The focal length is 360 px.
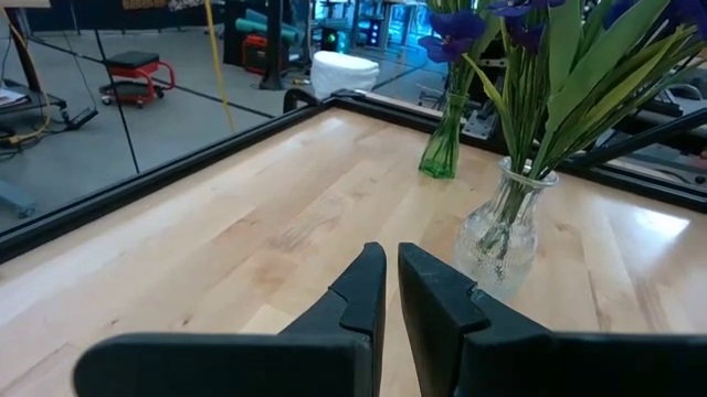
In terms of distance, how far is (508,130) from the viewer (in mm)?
268

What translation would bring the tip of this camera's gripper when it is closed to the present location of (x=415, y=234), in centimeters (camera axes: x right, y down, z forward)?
(6.1, 2.0, 32.0)

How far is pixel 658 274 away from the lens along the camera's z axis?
436mm

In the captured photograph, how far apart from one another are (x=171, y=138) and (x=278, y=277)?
2536 mm

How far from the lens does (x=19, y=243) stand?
1.016ft

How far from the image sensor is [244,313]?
295mm

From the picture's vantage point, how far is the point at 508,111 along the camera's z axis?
252 millimetres

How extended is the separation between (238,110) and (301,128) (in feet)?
9.000

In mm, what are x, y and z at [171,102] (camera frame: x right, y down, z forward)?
(-1596, -866, 3067)

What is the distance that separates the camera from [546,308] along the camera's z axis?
355 millimetres

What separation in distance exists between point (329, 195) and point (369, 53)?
493.5 cm

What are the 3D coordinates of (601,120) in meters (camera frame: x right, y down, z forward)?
(0.160, -0.053, 0.231)

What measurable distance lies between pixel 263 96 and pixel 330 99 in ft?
10.014

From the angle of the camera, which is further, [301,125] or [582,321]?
[301,125]

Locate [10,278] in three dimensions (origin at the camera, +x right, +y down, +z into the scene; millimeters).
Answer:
(-281, 62, 288)

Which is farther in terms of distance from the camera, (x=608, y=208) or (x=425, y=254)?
(x=608, y=208)

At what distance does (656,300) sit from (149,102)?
3442 millimetres

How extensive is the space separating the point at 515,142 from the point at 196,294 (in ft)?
0.948

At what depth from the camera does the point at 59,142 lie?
218.5 cm

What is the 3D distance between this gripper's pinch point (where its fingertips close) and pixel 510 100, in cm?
19.9

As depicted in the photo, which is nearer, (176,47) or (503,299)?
(503,299)

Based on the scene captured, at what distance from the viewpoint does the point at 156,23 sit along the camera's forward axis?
513.0 centimetres

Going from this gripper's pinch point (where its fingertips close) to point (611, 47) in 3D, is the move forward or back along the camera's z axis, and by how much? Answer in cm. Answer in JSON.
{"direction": "forward", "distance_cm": 8.3}

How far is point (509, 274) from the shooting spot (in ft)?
1.085

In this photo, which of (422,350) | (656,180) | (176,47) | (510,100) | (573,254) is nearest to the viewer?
(422,350)

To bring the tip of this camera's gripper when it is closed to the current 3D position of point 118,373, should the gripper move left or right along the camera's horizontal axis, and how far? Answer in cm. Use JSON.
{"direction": "left", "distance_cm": 3.4}

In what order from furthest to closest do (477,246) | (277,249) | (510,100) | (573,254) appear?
1. (573,254)
2. (277,249)
3. (477,246)
4. (510,100)
